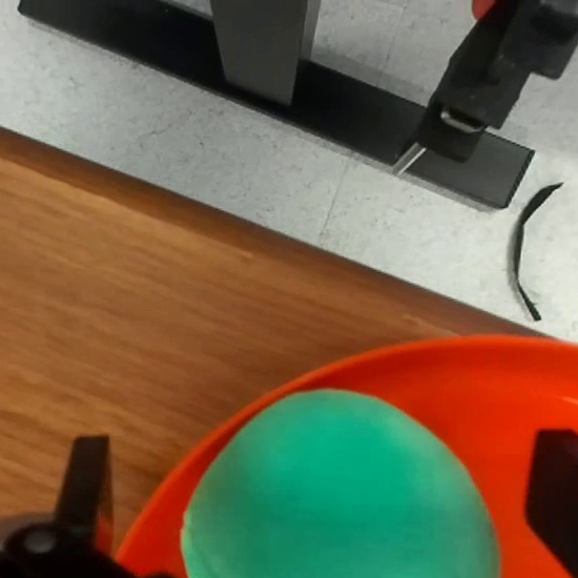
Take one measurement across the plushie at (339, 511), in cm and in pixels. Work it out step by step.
True span ≈ 6.4 cm
Edge pixels: (182, 519), (485, 505)
Span in pixels = √((485 - 182)² + (519 - 505)²) = 303 px
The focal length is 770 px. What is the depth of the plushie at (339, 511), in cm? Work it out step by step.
Depth = focal length × true span / span in pixels = 770 × 6.4 / 303 = 16.3 cm
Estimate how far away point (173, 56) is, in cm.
88.4
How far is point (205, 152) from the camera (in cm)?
91.6
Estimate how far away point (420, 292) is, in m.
0.206
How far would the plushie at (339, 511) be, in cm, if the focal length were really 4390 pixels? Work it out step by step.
Depth = focal length × true span / span in pixels = 4390 × 6.4 / 303 = 92.7 cm
